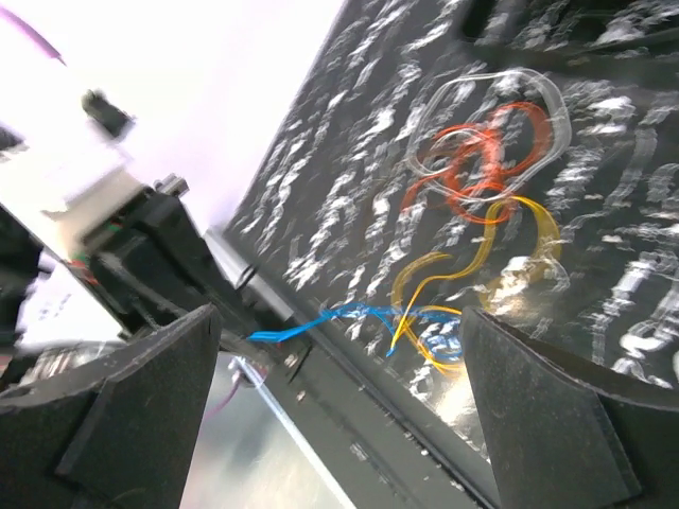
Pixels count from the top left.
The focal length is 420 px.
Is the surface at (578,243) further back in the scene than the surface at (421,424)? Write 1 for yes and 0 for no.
0
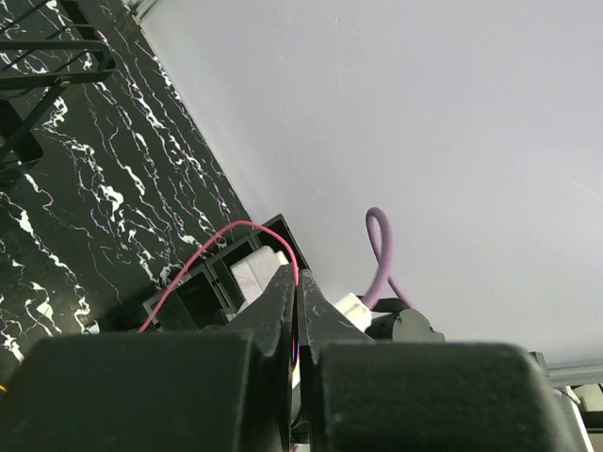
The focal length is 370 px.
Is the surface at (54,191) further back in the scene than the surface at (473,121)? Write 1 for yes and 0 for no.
0
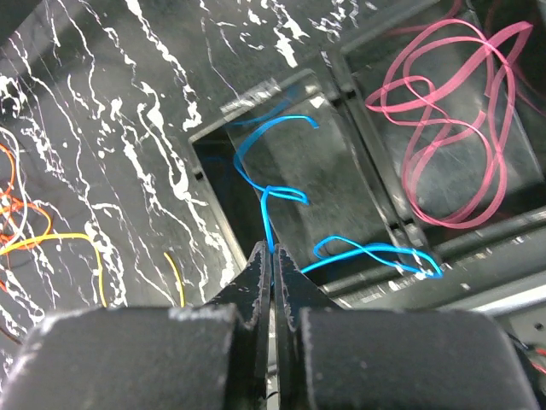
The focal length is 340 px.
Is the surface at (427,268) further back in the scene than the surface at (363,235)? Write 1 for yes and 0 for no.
0
